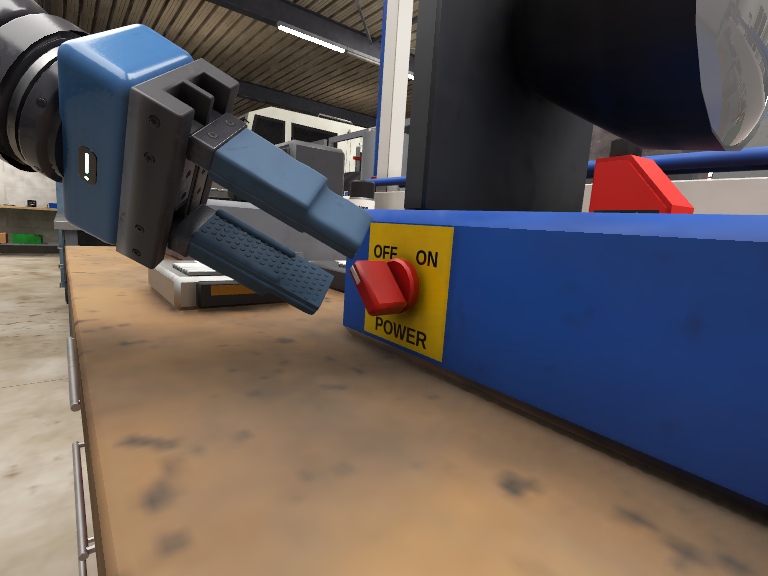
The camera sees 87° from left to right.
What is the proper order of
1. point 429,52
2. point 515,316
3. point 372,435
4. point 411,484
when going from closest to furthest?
point 411,484, point 372,435, point 515,316, point 429,52

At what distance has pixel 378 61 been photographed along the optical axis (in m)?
9.57

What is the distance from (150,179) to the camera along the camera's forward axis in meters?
0.17

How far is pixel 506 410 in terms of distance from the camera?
185mm

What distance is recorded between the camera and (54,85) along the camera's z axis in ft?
0.53

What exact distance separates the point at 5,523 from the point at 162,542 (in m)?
1.73

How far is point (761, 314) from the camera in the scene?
0.12m

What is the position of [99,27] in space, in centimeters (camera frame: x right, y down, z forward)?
(-700.9, -641.8, 998.5)

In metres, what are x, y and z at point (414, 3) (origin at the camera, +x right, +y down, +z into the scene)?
(0.601, -5.605, 7.984)

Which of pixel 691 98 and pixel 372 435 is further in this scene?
pixel 691 98

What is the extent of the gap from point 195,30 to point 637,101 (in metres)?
12.53

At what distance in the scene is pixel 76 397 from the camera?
0.44m

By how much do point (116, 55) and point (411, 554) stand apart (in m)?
0.20

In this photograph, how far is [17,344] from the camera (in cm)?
282.1

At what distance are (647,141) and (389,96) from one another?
3.175 feet

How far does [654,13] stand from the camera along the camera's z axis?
17.1 cm

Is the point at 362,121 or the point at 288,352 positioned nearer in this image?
the point at 288,352

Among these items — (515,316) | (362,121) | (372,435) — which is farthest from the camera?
(362,121)

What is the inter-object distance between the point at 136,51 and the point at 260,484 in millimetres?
171

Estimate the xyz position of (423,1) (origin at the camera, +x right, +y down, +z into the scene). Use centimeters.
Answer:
(2.3, -17.0, 24.1)

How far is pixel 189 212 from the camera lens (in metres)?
0.22

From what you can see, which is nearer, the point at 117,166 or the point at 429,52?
the point at 117,166

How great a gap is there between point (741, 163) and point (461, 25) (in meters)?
0.51
